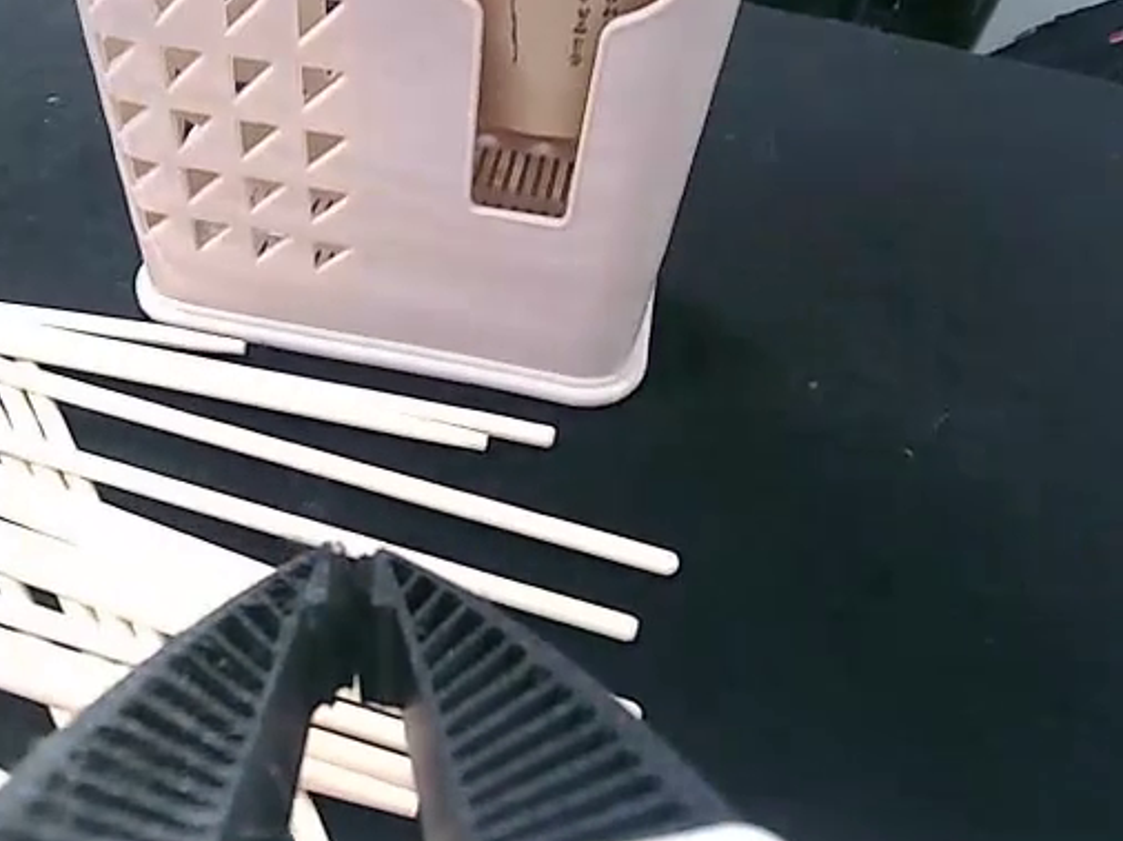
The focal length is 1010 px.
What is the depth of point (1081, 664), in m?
0.207
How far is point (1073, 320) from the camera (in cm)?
26.5
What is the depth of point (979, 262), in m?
0.279
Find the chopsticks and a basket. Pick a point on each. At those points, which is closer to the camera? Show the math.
Chopsticks: pixel (180, 420), depth: about 24.3 cm
Basket: pixel (393, 96), depth: about 22.1 cm
Compare the depths: 22.1 < 24.3
Closer: basket
